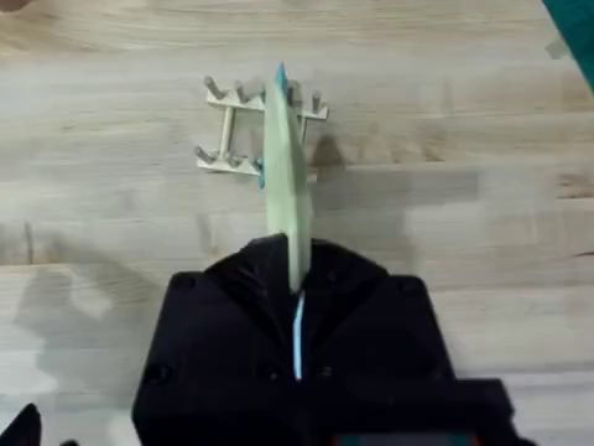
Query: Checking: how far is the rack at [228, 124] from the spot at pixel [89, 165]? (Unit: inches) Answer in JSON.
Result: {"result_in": 6.2}
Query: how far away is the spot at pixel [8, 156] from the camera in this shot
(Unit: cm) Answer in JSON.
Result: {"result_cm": 48.8}
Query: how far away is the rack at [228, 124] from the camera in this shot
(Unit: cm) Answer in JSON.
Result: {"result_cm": 47.2}
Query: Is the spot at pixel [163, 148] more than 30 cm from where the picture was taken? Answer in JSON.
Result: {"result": true}
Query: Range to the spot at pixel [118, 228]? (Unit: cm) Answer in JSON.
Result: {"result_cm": 48.4}
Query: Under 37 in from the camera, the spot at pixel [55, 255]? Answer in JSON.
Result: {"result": true}
